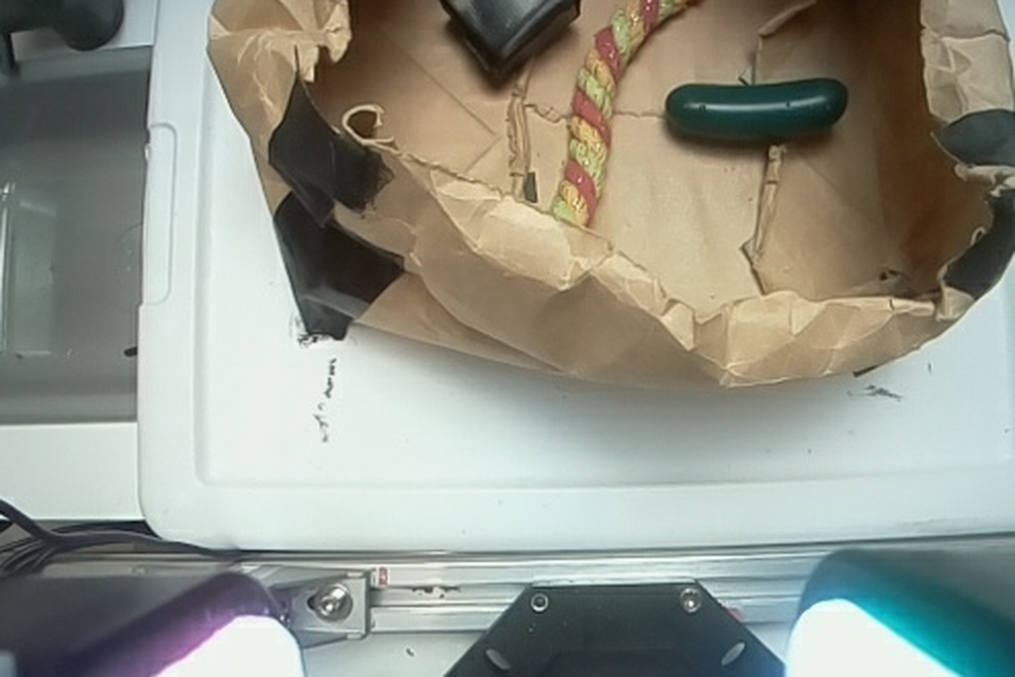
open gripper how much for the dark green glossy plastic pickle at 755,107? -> ~2.4 cm
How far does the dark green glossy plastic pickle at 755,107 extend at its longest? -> ~7.5 cm
